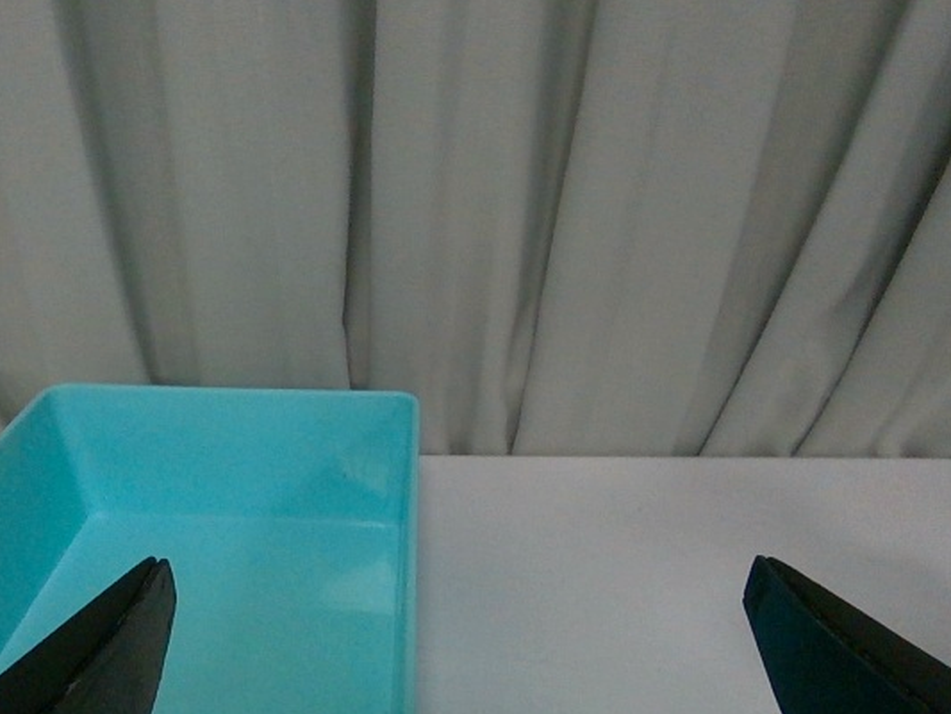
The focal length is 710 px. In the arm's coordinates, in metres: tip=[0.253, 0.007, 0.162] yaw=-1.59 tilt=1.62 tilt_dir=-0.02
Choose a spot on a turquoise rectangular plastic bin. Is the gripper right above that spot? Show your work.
Turquoise rectangular plastic bin: pixel (225, 511)
Spot straight below the gripper: below the picture
Error right in the picture ~ -0.113 m
Error up in the picture ~ 0.328 m
Picture right, in the arm's axes = (cos(yaw), sin(yaw)) = (cos(-1.59), sin(-1.59)) = (-0.019, -1.000)
Picture up, in the arm's axes = (-sin(yaw), cos(yaw)) = (1.000, -0.019)
Move = error right * picture right + error up * picture up = -0.113 * (-0.019, -1.000) + 0.328 * (1.000, -0.019) = (0.330, 0.107) m
Target = tip + move = (0.253, 0.007) + (0.330, 0.107) = (0.583, 0.114) m
Length of the move = sqrt(0.330**2 + 0.107**2) = 0.347 m
Lined up (within 0.02 m)? 0.347 >= 0.02, so no
